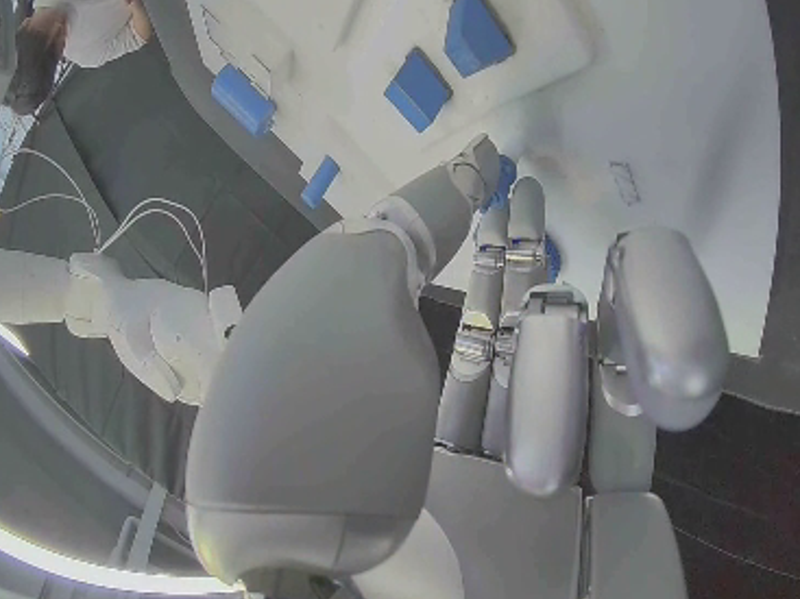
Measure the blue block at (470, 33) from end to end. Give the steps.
Physical size ≈ 2.0 cm
Opposite edges: (452, 2), (490, 66)
Apparent size = √((490 − 452)² + (66 − 2)²) = 74 px
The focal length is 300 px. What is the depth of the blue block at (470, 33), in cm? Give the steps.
Depth = focal length × physical size ÷ apparent size = 300 × 2.0 ÷ 74 = 8.1 cm
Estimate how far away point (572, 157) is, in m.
0.110
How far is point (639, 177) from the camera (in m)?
0.094
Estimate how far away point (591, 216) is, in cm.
12.6
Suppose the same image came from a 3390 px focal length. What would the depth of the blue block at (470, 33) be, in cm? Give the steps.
Depth = focal length × physical size ÷ apparent size = 3390 × 2.0 ÷ 74 = 91.6 cm
